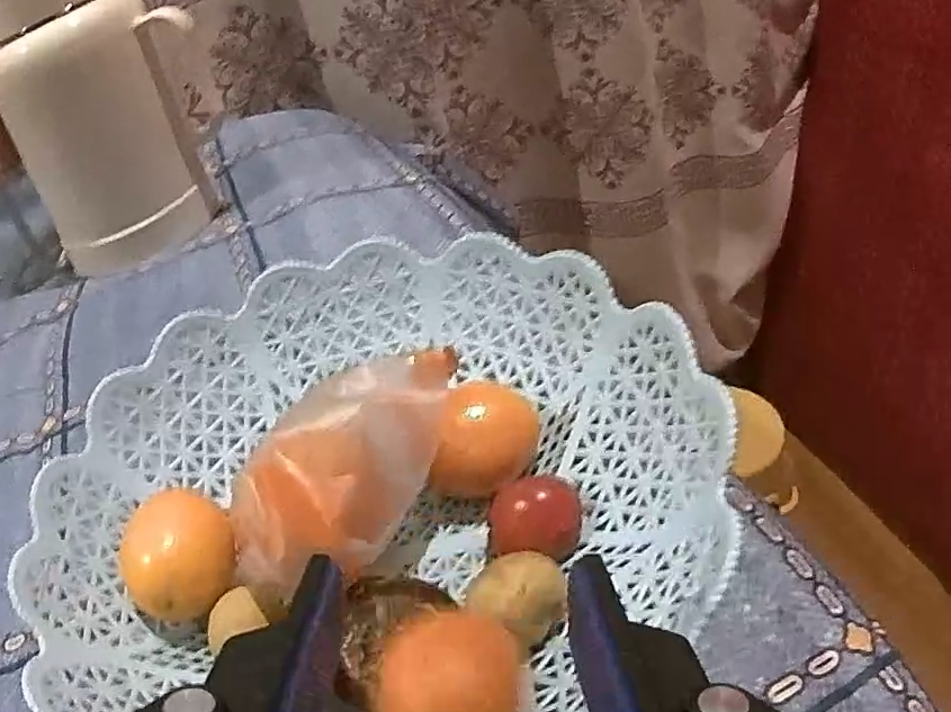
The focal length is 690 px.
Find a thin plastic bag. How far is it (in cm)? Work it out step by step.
Pixel: (341, 469)
Edges: (248, 585), (445, 348)
Size in pixels = sqrt((445 - 248)**2 + (585 - 348)**2) = 308 px
True size ~ 8.8 cm
Depth = focal length * true size / size in pixels = 690 * 8.8 / 308 = 19.7 cm
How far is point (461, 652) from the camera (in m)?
0.15
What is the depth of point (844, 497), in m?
0.99
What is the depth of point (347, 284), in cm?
26.8
